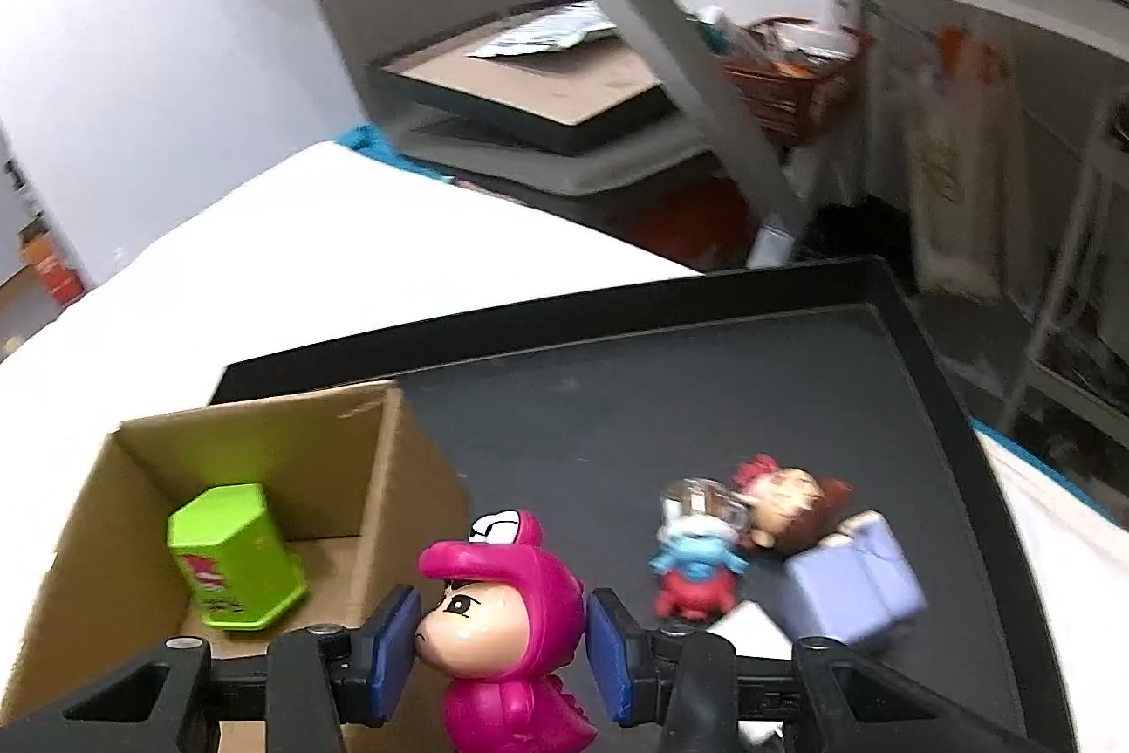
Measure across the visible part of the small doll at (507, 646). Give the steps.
Actual span: about 3.1 cm
Edge pixels: (420, 655), (580, 640)
Span in the image = sqrt((580 - 420)^2 + (655 - 640)^2) = 161 px
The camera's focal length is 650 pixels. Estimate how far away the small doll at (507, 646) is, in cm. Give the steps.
Depth = focal length * actual span / span in the image = 650 * 3.1 / 161 = 12.5 cm
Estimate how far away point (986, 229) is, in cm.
43.8
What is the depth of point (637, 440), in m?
0.304
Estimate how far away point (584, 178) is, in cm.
53.3
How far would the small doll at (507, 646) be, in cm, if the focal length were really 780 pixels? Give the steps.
Depth = focal length * actual span / span in the image = 780 * 3.1 / 161 = 15.0 cm
